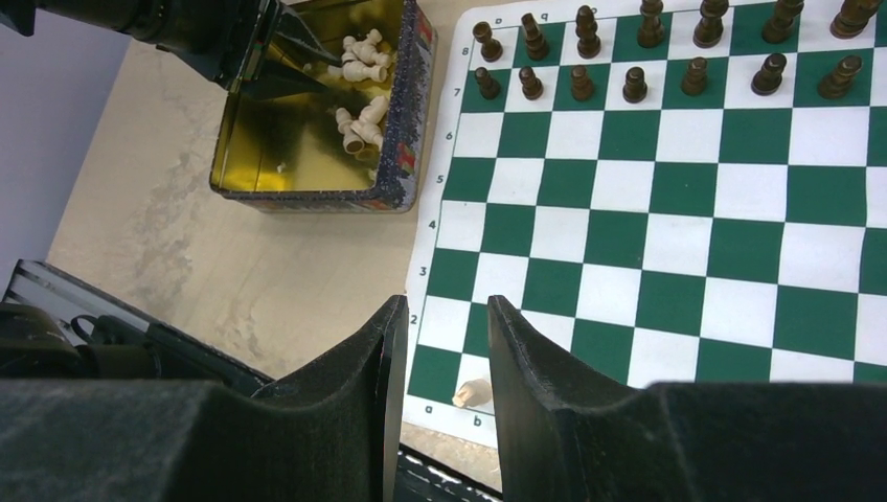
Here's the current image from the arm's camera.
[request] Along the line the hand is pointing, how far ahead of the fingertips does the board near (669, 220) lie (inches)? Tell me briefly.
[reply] Approx. 4.6 inches.
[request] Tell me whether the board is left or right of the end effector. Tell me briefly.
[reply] Hmm, right.
